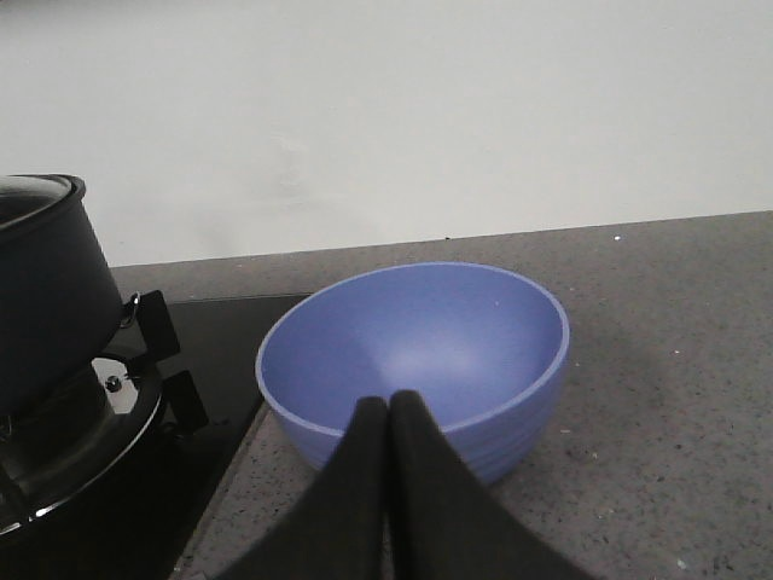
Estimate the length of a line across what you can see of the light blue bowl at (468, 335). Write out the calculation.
True size: about 14.0 cm
Opposite edges: (258, 354), (560, 379)
Size in the image = sqrt((560 - 258)^2 + (379 - 354)^2) = 303 px
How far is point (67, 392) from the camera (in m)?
0.34
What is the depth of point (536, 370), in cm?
30.1
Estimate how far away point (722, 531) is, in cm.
24.6
